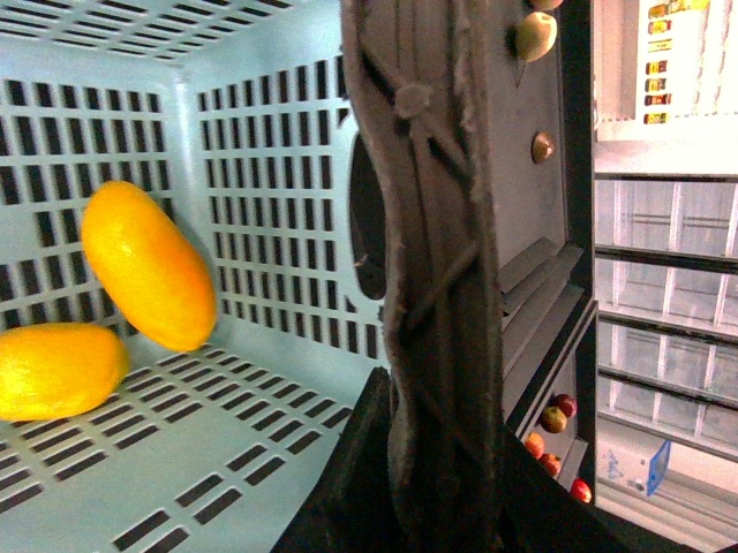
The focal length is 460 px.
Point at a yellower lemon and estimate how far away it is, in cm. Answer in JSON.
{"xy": [51, 370], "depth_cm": 25.3}
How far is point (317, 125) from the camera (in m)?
0.265
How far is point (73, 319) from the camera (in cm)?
28.4
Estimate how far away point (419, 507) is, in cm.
6.9
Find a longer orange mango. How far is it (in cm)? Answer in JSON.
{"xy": [149, 280], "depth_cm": 27.9}
